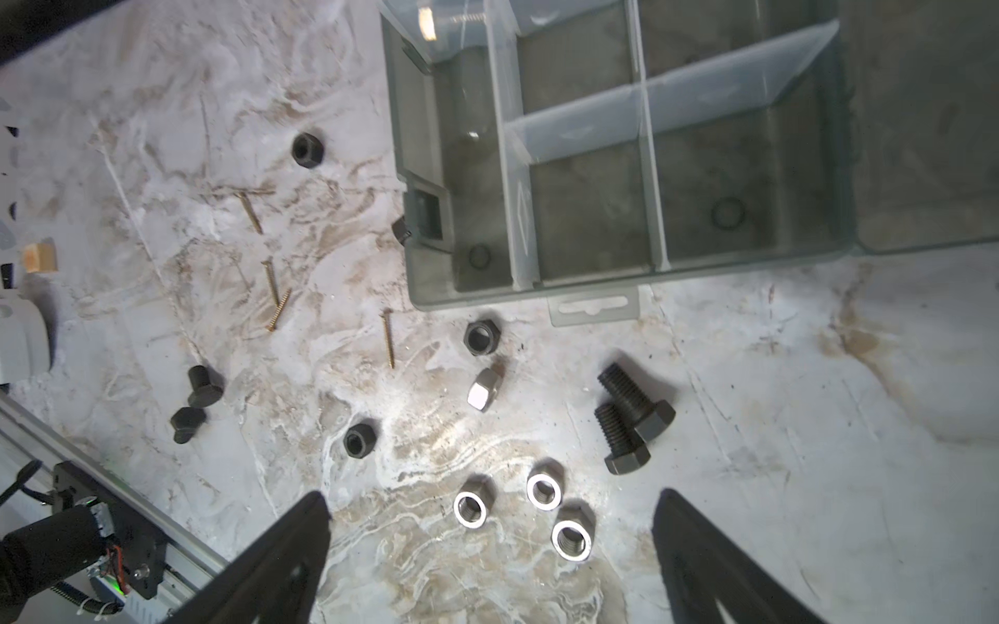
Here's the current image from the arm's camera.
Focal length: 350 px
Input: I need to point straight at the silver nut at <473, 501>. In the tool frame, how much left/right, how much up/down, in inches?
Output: left 0.4 inches, down 5.3 inches
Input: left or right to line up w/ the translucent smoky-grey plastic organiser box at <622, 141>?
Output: right
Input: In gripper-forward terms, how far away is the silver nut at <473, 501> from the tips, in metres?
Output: approximately 0.100 metres
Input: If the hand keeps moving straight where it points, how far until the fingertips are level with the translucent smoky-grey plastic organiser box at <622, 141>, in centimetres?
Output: approximately 15.3 centimetres
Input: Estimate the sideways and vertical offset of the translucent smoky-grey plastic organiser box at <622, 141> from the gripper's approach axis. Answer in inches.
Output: right 3.0 inches, up 3.1 inches
